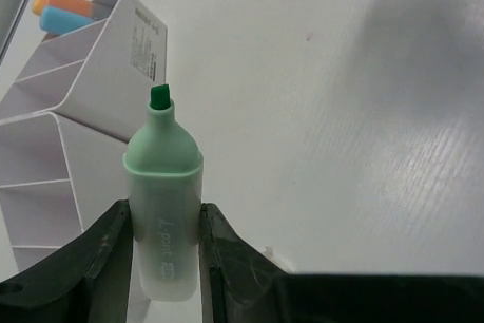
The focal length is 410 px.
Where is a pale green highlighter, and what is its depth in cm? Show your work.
Location: (162, 160)
Edges: (130, 192), (200, 192)
Span in the image = 200 - 130 = 70 px
Physical span: about 2.2 cm
Depth = focal length * physical span / span in the image = 410 * 2.2 / 70 = 12.9 cm
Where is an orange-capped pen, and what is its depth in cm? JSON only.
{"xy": [85, 7], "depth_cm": 39.9}
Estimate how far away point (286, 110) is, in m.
0.349
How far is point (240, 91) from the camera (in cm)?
37.6
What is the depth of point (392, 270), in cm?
28.3
